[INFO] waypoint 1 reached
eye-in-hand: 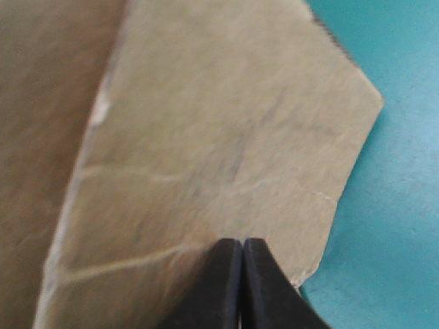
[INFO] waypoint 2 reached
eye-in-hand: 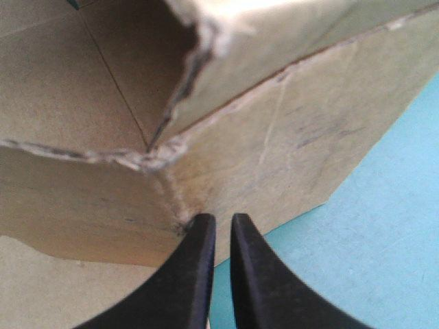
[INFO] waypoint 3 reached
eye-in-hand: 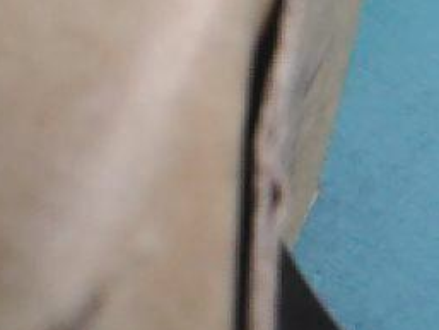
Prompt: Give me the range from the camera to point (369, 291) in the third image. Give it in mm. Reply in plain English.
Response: 284 mm or so.

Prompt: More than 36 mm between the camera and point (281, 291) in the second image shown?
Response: yes

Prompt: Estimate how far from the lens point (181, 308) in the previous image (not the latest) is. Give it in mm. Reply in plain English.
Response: Maybe 65 mm.

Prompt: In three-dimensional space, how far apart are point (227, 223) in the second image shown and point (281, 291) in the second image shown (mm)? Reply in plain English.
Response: 81 mm

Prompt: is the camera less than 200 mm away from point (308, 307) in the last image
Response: yes

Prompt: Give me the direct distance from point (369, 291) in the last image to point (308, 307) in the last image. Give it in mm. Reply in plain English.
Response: Around 191 mm.

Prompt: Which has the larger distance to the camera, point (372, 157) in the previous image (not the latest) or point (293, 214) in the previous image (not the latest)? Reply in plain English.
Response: point (372, 157) in the previous image (not the latest)

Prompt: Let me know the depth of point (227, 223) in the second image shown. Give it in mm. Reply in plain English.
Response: That's 154 mm.

